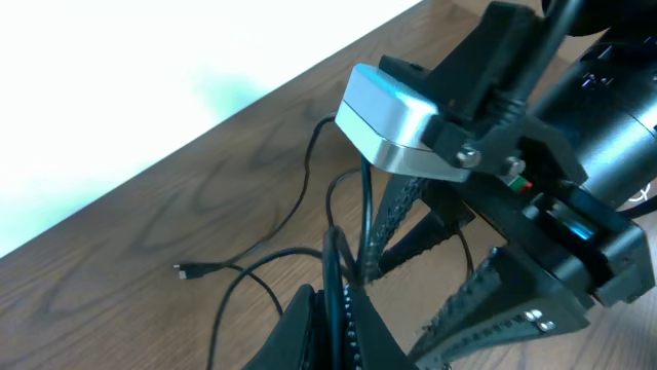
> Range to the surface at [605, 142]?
13.2 cm
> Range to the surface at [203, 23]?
41.9 cm
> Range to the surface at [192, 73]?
45.4 cm
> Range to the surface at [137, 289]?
40.2 cm
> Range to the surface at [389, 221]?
17.7 cm
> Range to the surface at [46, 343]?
36.2 cm
